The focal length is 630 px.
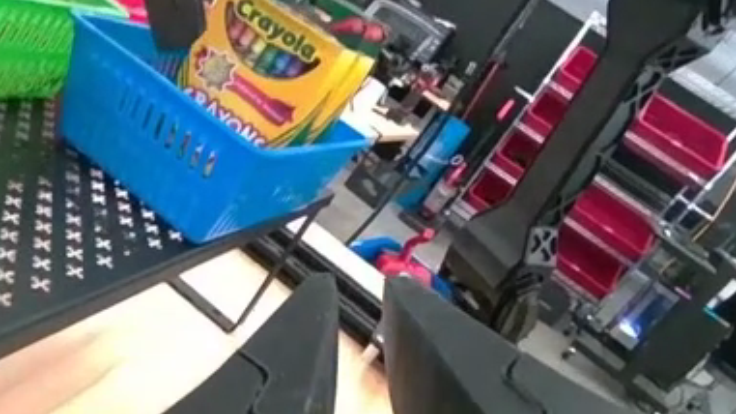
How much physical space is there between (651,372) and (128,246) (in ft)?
12.732

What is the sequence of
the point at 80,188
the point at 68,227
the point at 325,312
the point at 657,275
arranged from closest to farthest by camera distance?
the point at 325,312 < the point at 68,227 < the point at 80,188 < the point at 657,275

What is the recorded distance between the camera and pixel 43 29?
10.01 inches

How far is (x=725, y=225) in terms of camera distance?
3.877 meters

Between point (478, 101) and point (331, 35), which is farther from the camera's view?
point (478, 101)

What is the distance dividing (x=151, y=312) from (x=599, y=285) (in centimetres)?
379.1

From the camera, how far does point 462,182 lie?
396.0 cm

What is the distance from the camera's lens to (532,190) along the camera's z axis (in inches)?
20.77

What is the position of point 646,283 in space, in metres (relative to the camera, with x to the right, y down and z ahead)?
(1.589, 0.439, 3.776)

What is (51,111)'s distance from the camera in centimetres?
29.0

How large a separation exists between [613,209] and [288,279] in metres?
3.581

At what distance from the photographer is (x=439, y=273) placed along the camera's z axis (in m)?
0.593

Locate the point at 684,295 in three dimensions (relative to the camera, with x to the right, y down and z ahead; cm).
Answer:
(175.9, 49.2, 368.4)

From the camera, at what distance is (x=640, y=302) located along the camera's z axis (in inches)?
147.60

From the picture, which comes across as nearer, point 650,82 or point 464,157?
point 650,82

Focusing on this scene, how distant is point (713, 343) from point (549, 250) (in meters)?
3.477

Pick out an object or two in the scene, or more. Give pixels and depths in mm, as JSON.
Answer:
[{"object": "blue basket", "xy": [194, 136], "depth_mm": 245}]

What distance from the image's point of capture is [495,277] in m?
0.529
